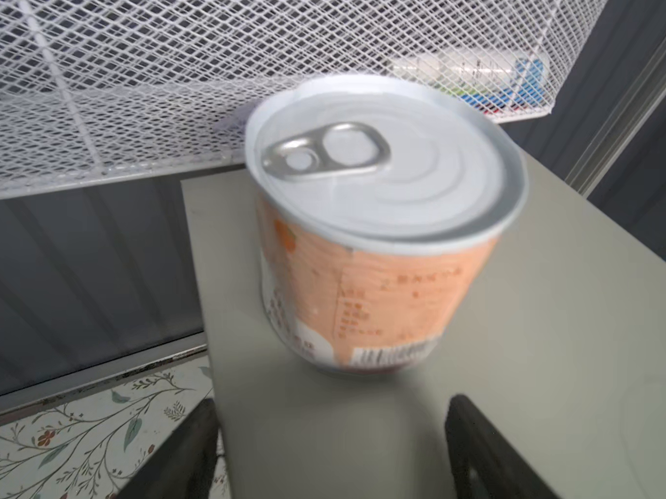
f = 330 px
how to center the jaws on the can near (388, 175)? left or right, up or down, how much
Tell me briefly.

Approximately 1.5 centimeters to the right and 6.1 centimeters up.

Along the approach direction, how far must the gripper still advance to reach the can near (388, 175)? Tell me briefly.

The can near (388, 175) is 1.9 centimeters ahead.

